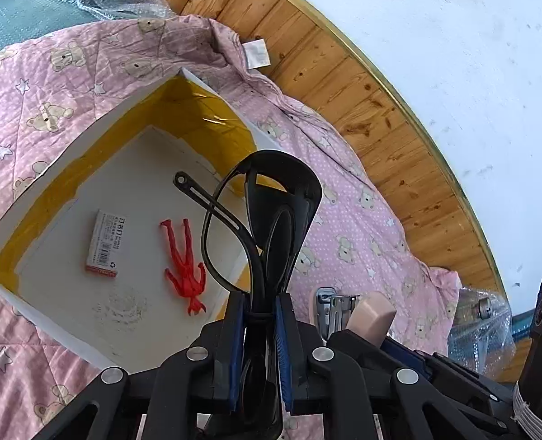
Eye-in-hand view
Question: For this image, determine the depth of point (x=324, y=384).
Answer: 0.068 m

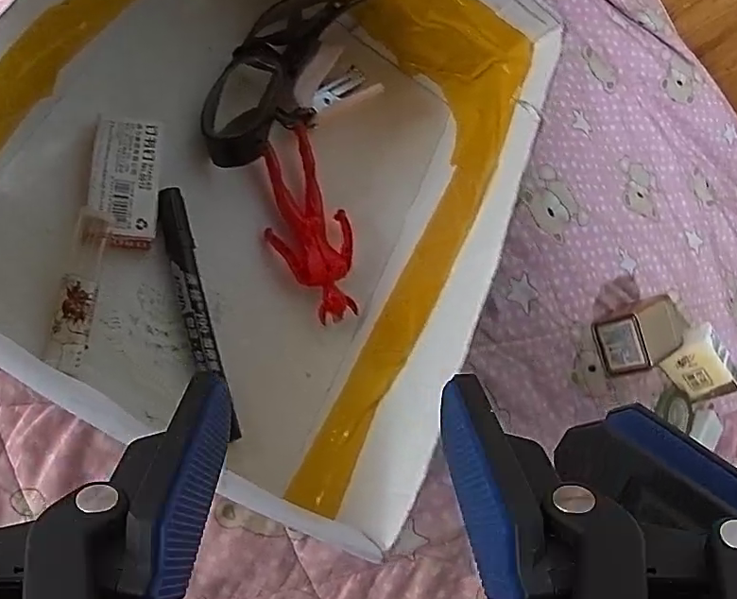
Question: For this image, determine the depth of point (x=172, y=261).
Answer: 0.282 m

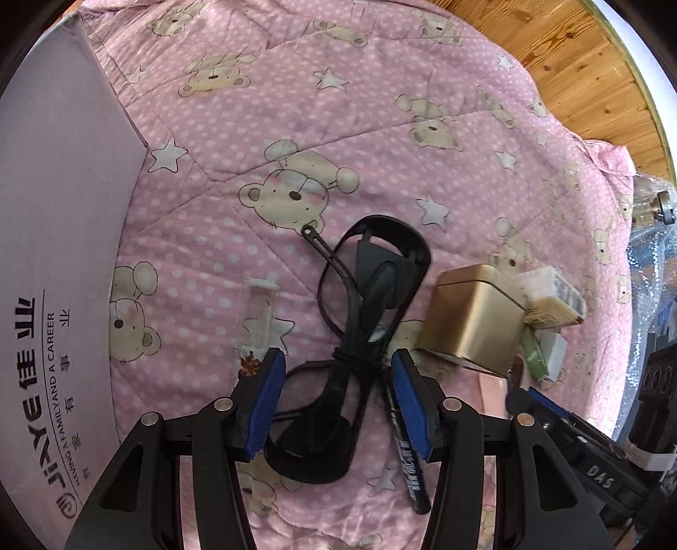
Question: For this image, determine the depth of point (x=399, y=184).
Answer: 0.156 m

